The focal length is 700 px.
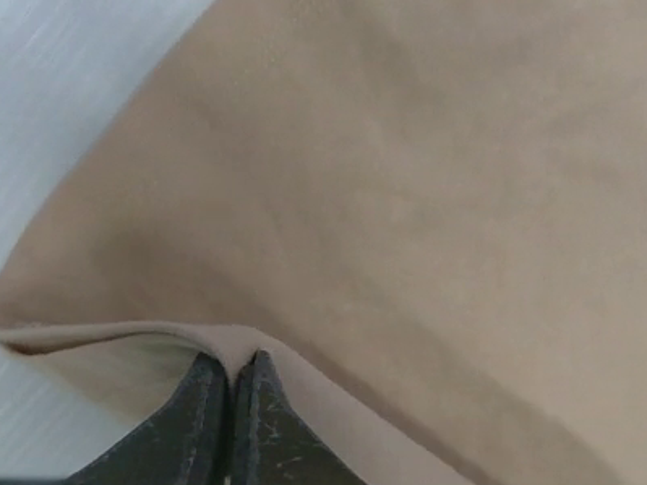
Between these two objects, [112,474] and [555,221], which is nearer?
[112,474]

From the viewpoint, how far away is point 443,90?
0.776 feet

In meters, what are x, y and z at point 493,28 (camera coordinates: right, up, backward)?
(0.055, 0.070, -0.238)

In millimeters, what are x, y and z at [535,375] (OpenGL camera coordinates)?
(87, -55, -293)

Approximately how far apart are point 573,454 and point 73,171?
24.9 centimetres

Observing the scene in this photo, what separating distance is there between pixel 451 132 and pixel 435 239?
0.038m

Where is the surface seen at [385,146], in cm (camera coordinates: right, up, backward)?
(2.0, 3.1, -23.4)

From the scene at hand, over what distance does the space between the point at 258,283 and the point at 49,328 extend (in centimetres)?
6.7

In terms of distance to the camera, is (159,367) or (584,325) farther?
(584,325)

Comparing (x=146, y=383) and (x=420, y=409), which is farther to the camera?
(x=420, y=409)

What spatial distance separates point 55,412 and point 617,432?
0.812 ft

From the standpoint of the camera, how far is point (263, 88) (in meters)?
0.211

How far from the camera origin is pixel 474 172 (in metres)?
0.251

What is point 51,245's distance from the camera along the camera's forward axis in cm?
19.7

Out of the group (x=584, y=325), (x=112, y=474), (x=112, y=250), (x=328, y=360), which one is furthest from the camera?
(x=584, y=325)

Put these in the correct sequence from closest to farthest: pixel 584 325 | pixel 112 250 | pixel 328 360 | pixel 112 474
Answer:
pixel 112 474 < pixel 112 250 < pixel 328 360 < pixel 584 325

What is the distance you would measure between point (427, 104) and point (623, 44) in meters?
0.081

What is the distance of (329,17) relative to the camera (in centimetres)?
21.3

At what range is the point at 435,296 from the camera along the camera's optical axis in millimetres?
260

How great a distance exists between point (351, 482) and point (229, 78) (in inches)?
5.90

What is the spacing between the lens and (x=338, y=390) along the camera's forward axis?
0.253 m

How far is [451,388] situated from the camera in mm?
277

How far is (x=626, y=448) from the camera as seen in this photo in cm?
33.2
